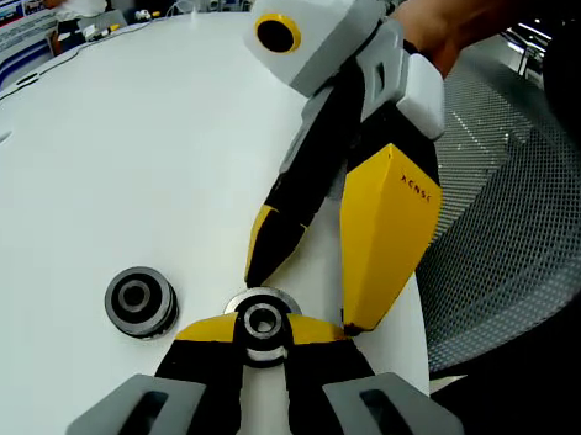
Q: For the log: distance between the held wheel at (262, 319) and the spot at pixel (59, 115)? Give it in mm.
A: 444
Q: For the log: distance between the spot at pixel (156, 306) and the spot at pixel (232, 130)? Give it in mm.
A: 207
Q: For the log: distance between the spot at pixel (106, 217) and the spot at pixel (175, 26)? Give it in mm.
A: 1075
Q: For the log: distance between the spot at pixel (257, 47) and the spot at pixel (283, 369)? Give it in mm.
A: 185
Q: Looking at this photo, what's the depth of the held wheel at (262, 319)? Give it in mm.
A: 133
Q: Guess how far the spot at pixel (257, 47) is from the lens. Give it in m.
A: 0.131
